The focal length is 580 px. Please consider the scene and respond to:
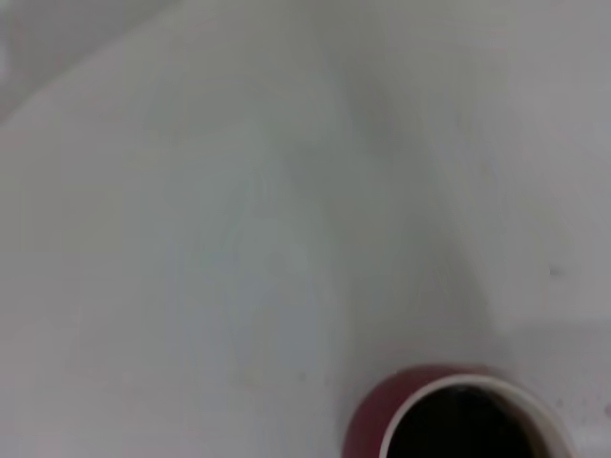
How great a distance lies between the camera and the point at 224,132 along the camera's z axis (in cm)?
33.8

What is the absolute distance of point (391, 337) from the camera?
311mm

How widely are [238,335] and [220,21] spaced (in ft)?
0.630

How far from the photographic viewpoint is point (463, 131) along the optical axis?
0.346m

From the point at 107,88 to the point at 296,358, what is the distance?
0.627ft

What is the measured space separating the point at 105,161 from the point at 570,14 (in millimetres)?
301

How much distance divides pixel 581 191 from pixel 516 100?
0.067 m

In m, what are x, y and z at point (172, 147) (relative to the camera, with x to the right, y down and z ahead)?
(-0.080, -0.048, 0.334)

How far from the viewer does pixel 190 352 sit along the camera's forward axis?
303 mm

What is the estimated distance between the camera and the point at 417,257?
32.3 centimetres

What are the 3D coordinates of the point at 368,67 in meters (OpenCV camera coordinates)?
(0.034, -0.100, 0.354)

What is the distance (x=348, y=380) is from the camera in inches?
11.94

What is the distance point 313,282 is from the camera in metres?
0.316

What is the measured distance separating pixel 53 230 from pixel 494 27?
0.289 metres

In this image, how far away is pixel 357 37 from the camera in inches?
14.16

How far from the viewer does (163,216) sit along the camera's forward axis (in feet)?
1.057

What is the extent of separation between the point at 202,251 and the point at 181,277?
0.059ft

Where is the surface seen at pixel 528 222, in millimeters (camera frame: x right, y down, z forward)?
(124, -4, 333)
